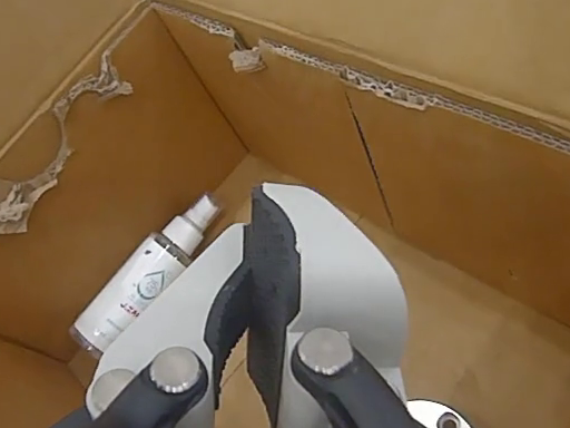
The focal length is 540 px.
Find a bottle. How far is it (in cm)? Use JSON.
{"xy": [160, 255], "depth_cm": 37.2}
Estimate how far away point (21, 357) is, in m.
0.352
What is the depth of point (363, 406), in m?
0.078
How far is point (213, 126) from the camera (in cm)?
38.6
